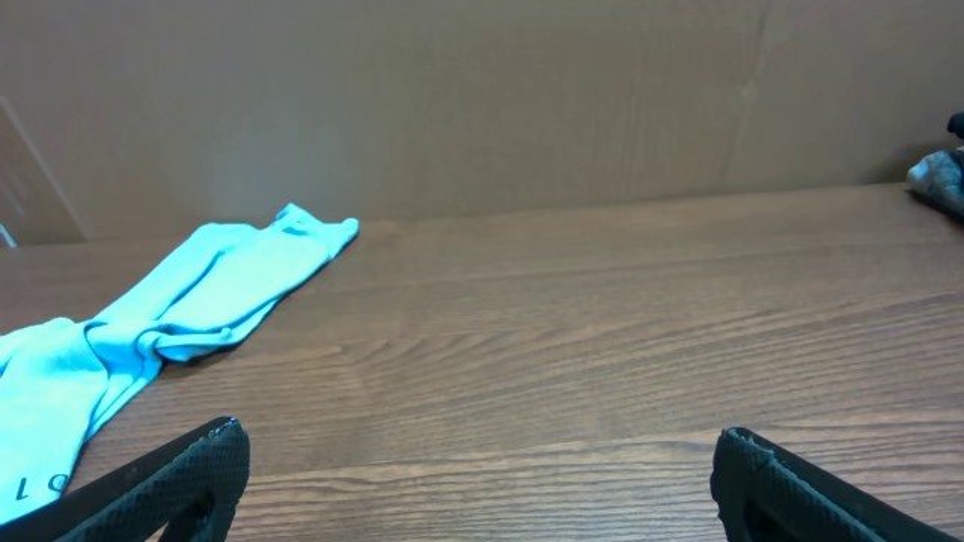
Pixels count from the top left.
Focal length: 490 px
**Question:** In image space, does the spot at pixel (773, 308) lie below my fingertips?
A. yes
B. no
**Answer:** B

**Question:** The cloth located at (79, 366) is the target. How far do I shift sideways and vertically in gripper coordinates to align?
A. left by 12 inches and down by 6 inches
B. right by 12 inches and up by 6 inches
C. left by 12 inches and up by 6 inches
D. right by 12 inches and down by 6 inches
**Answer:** A

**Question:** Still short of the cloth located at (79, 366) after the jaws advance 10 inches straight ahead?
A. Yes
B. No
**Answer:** B

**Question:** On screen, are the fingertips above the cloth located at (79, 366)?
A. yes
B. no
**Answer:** B

